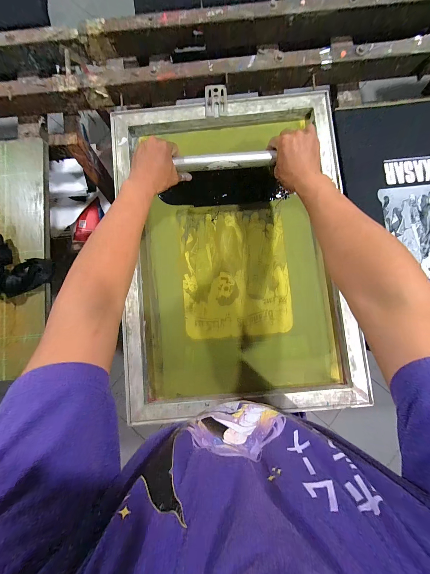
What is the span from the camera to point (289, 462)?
22.5 cm

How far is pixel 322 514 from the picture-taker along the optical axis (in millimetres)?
164

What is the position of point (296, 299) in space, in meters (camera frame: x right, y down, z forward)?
(0.190, 0.029, 0.499)

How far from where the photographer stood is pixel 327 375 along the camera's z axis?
48.6 centimetres

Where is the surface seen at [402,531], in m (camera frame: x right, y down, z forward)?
(0.132, 0.171, 0.151)

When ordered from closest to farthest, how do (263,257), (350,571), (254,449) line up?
(350,571), (254,449), (263,257)

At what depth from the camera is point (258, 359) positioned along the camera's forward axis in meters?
0.49

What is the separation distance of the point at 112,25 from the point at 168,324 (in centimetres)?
74.0

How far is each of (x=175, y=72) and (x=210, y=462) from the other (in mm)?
765

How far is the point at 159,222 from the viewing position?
51.9cm

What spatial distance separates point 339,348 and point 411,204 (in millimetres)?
384

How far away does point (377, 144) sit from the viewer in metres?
0.56

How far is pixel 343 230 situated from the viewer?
0.30m

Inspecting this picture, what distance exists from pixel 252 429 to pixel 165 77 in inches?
30.10

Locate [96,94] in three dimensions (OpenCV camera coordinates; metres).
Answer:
(-0.291, -0.470, 0.527)

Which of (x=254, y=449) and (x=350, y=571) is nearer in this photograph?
(x=350, y=571)

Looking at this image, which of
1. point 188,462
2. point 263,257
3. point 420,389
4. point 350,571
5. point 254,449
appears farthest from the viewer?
point 263,257

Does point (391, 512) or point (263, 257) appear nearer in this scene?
point (391, 512)

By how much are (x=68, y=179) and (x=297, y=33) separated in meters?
1.01

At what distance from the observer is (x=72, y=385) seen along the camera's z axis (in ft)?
0.63

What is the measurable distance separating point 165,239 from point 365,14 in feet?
2.43

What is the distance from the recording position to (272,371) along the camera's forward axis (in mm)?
493

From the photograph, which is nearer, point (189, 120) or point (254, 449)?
point (254, 449)
